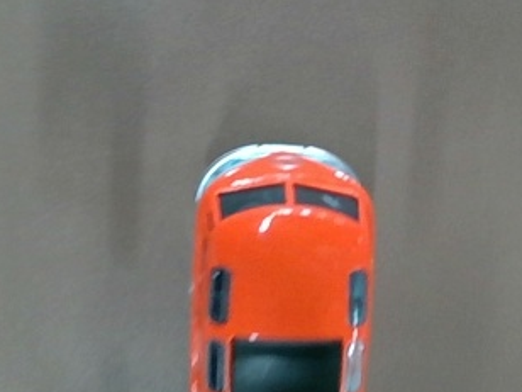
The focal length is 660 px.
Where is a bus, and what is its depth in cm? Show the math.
Pixel: (283, 211)
Edge pixels: (191, 353), (367, 359)
Size in pixels = √((367 − 191)² + (359 − 353)²) = 176 px
Physical size ≈ 4.6 cm
Depth = focal length × physical size / size in pixels = 660 × 4.6 / 176 = 17.2 cm
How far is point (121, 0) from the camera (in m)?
0.20
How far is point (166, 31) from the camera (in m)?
0.20
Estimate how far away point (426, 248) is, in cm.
21.1
